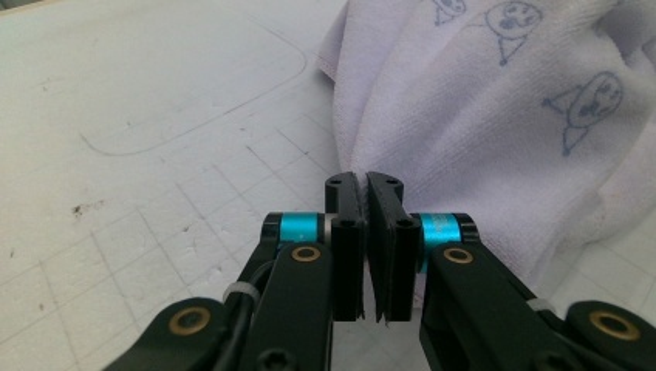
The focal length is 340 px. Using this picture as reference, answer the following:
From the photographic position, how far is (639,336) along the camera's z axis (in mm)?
52

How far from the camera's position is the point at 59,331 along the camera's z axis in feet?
0.383

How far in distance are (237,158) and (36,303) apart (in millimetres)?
97

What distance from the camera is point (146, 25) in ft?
0.862

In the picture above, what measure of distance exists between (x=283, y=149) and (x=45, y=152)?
4.86 inches

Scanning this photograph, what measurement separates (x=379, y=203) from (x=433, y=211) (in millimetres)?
40

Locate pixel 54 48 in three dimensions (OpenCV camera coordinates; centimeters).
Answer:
(-19.6, -9.8, 23.9)

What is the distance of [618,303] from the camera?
0.411 ft

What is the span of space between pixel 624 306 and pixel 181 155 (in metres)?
0.201

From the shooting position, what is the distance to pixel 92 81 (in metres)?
0.214

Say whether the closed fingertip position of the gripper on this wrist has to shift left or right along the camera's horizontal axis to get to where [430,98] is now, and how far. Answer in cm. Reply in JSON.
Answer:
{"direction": "right", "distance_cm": 2.4}

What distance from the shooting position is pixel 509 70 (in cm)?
10.3

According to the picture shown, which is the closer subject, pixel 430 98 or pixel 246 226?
pixel 430 98

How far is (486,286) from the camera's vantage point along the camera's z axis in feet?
0.199

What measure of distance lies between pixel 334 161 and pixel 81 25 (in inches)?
9.66

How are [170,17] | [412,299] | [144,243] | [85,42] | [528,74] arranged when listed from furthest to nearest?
[170,17] > [85,42] > [144,243] > [528,74] > [412,299]

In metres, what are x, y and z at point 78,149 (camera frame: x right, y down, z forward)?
(-0.131, -0.019, 0.175)

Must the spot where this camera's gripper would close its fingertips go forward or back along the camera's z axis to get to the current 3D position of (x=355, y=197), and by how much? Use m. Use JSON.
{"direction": "back", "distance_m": 0.022}

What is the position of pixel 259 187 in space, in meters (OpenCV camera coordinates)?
(-0.033, 0.001, 0.159)

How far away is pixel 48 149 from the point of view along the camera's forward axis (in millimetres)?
174

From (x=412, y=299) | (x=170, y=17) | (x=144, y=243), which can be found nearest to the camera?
(x=412, y=299)

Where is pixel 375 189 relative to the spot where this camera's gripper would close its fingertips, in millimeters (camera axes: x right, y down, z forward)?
(3, -6, -22)

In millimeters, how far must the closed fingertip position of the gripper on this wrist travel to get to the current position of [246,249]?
53

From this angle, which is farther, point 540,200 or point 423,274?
point 540,200

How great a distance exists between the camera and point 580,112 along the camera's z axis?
0.331ft

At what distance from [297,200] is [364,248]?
0.252 feet
